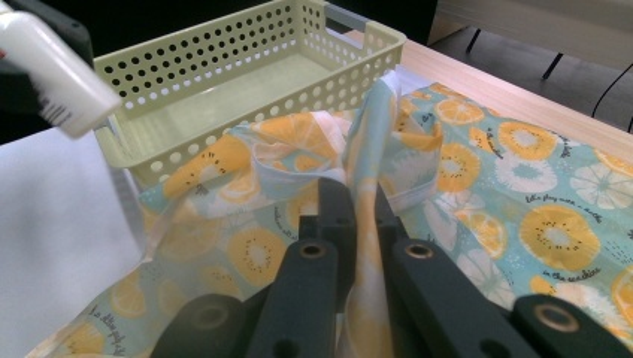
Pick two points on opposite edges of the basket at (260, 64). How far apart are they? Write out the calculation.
Physical span ≈ 29.4 cm
Edges: (96, 132), (377, 24)
Span in the image = √((377 − 96)² + (132 − 24)²) = 301 px
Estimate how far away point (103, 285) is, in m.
0.260
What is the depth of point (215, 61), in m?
0.431
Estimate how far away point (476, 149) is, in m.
0.291
